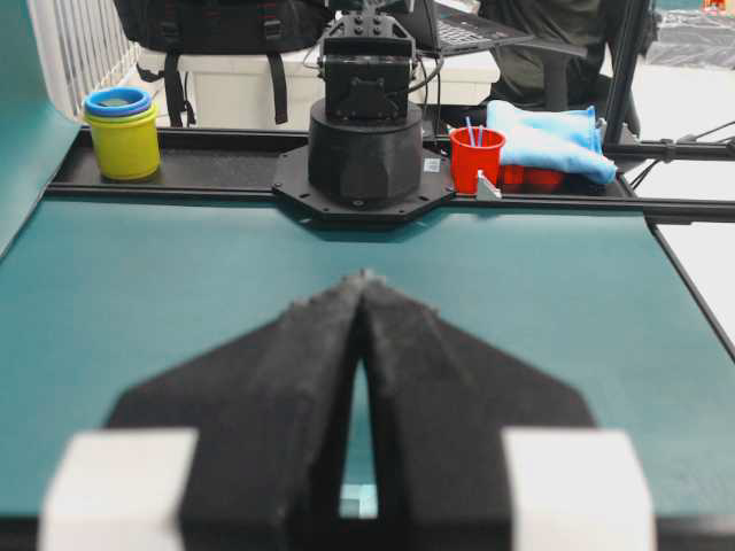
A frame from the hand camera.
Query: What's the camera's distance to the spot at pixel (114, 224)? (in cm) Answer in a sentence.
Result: Its depth is about 73.0cm.
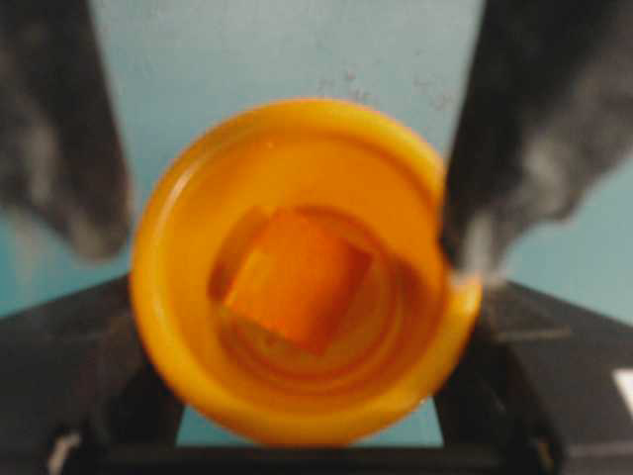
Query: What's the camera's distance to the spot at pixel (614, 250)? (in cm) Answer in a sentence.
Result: Its depth is about 21.5cm.
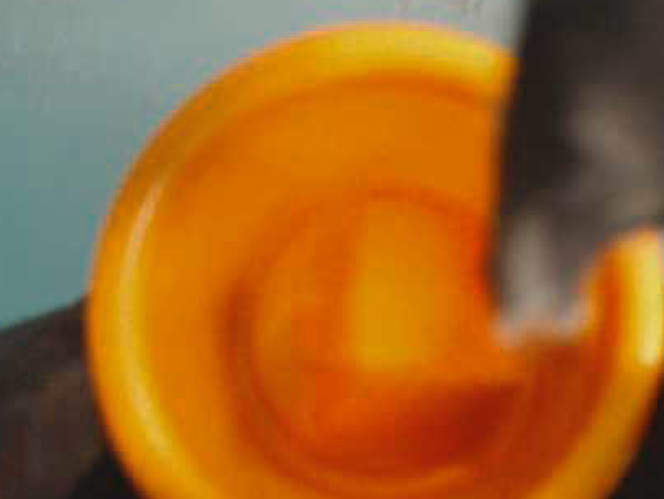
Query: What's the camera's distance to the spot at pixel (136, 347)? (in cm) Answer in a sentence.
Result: Its depth is about 10.3cm.
